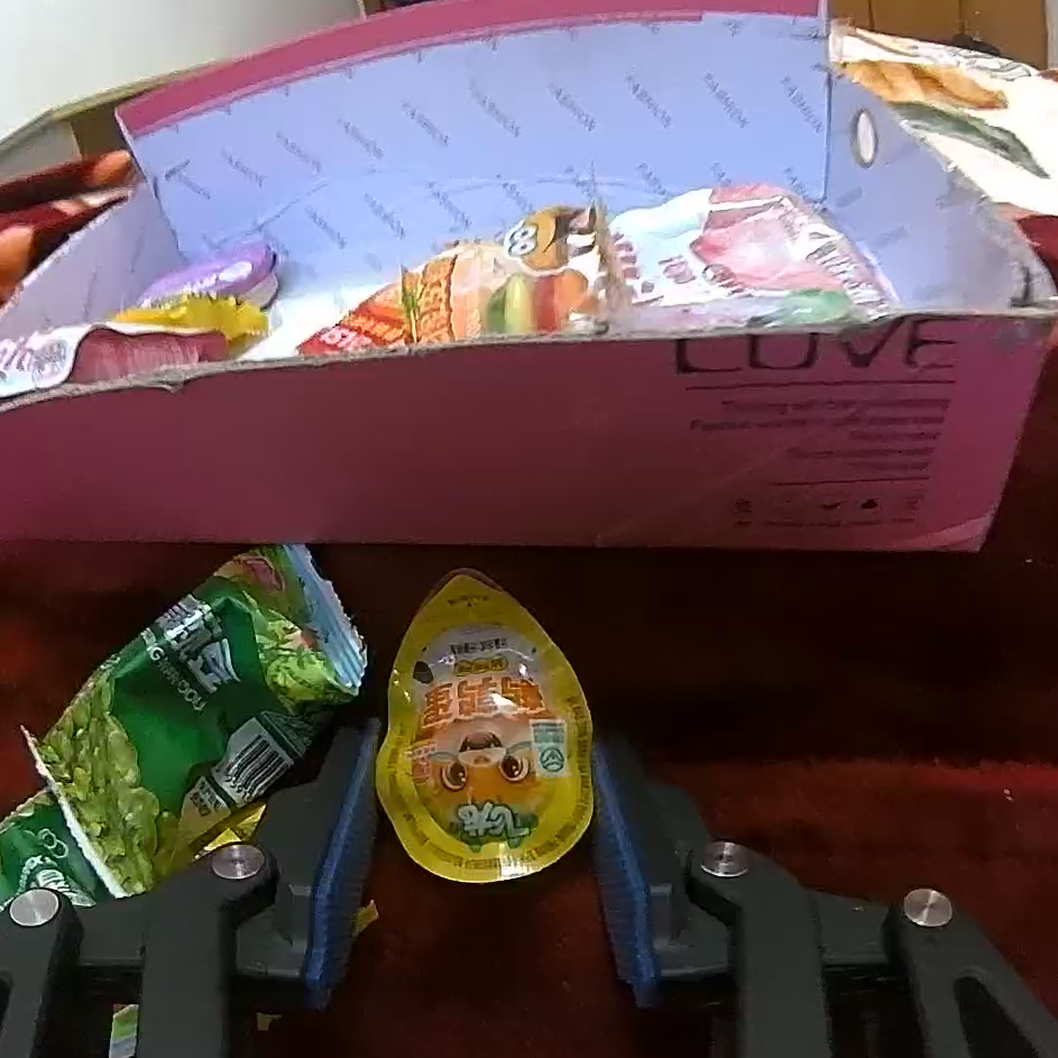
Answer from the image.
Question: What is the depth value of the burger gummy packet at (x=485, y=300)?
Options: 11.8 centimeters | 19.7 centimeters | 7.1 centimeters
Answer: 11.8 centimeters

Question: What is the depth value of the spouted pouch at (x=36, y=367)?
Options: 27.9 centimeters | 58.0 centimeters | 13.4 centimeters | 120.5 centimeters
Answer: 13.4 centimeters

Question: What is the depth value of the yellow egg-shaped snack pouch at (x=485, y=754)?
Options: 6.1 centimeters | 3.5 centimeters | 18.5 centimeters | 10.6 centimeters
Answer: 10.6 centimeters

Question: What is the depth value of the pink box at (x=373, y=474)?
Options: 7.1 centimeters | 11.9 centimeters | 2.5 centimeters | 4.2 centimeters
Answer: 11.9 centimeters

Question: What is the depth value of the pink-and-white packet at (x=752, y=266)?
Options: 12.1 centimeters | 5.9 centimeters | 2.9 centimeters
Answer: 12.1 centimeters

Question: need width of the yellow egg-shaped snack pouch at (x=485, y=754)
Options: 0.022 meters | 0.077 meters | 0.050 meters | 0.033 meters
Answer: 0.033 meters

